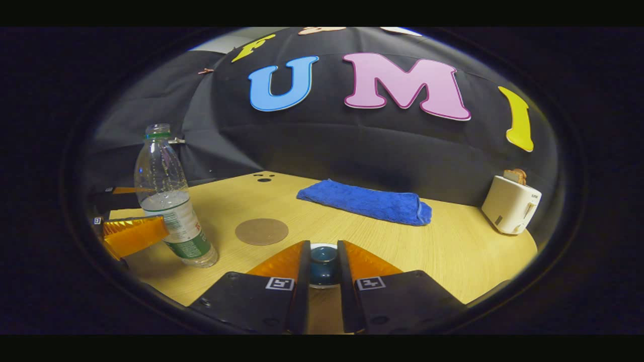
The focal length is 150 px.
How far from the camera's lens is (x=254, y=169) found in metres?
0.724

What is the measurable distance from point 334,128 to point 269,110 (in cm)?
30.1

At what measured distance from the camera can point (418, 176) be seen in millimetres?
409

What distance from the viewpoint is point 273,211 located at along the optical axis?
332 mm

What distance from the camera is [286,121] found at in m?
0.514

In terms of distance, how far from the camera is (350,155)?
48.6 cm

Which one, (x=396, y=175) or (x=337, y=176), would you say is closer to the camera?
(x=396, y=175)

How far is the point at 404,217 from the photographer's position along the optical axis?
30.0 cm

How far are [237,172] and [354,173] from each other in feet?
1.961

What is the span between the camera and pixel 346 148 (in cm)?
47.6

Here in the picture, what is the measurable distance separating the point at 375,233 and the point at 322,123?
41.2 cm

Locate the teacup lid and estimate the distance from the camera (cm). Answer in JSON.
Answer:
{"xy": [322, 265], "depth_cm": 11.3}

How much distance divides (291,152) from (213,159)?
459 millimetres

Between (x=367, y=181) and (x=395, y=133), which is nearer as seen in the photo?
(x=395, y=133)

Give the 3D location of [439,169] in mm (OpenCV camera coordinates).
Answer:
(371, -85, 358)

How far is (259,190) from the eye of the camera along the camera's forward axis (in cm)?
46.0

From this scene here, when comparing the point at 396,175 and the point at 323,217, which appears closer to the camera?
the point at 323,217

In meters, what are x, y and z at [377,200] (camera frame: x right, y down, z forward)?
(0.149, 0.022, 0.391)
